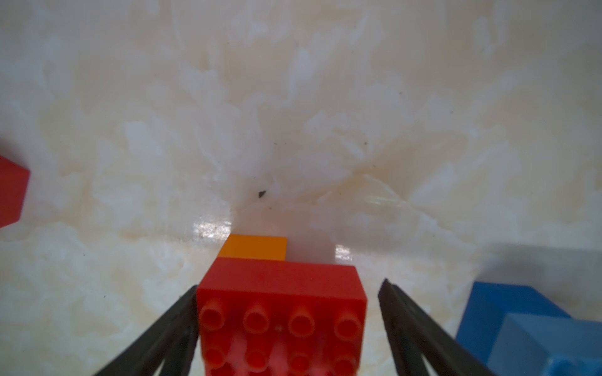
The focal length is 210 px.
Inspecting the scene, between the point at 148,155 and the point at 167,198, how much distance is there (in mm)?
22

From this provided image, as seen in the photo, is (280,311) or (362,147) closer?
(280,311)

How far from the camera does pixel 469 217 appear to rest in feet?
0.35

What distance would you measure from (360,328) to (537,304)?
10.7cm

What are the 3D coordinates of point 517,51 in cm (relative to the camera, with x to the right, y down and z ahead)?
(9.6, -5.2, 9.0)

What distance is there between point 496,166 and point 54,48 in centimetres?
21.1

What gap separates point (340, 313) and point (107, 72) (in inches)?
5.35

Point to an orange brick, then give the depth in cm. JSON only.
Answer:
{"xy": [254, 248], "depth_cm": 10.4}

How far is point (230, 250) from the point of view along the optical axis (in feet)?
0.33

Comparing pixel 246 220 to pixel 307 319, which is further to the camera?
pixel 246 220

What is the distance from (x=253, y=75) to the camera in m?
0.10

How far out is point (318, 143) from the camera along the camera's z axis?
101 mm

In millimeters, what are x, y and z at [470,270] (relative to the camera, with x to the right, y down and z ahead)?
(97, 46, 116)

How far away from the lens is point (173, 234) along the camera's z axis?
0.377 ft

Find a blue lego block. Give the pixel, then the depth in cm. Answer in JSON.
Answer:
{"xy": [521, 325], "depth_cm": 9.4}

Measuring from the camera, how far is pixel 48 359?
0.459ft

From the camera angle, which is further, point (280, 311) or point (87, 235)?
point (87, 235)

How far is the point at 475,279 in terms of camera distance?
11.7 centimetres

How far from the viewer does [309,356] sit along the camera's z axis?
0.244 feet
